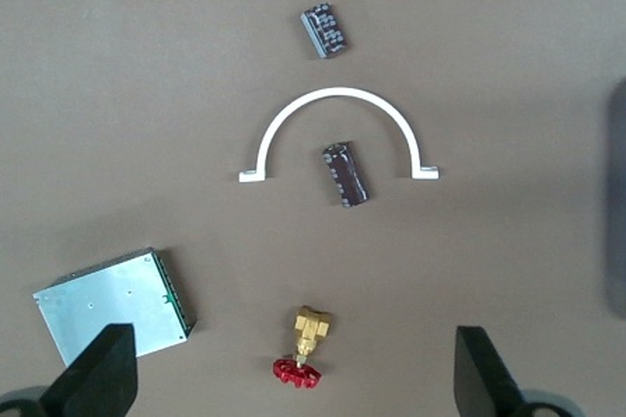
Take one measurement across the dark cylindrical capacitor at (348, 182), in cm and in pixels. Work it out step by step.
Real size ≈ 6.2 cm
Endpoints: (335, 145), (356, 204)
Size in pixels = sqrt((356 - 335)^2 + (204 - 145)^2) = 63 px
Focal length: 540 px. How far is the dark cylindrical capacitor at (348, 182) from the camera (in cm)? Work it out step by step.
Depth = focal length * real size / size in pixels = 540 * 6.2 / 63 = 53.1 cm
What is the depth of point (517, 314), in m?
0.584
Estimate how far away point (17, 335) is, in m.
0.585
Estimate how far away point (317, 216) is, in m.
0.569
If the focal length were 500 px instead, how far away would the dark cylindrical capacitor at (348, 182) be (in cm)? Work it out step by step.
Depth = focal length * real size / size in pixels = 500 * 6.2 / 63 = 49.2 cm
